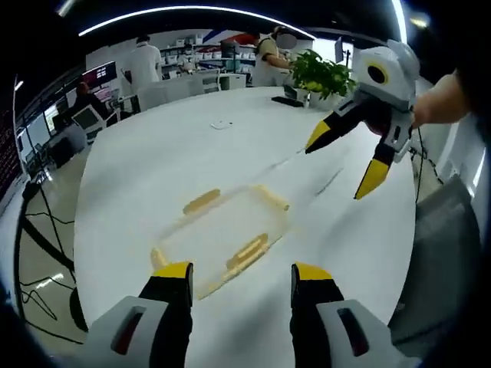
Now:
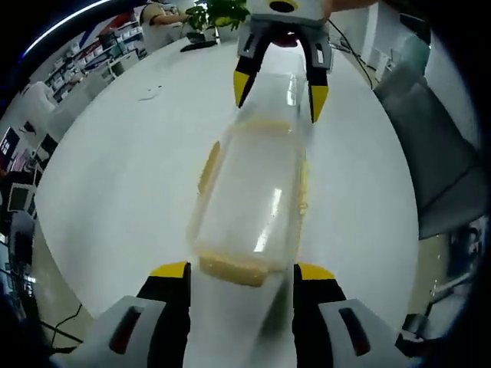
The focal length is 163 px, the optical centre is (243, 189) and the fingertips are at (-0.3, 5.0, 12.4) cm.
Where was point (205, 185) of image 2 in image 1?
[191, 211]
